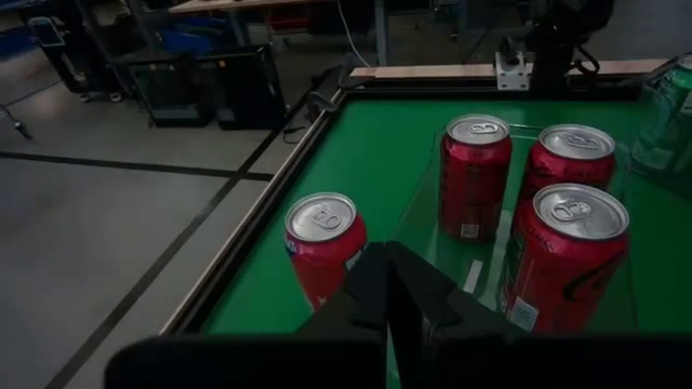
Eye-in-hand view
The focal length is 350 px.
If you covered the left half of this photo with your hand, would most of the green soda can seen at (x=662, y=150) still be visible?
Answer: yes
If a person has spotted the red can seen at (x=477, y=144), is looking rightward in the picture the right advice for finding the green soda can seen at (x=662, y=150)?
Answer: yes
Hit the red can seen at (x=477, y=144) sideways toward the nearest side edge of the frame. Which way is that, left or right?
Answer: right
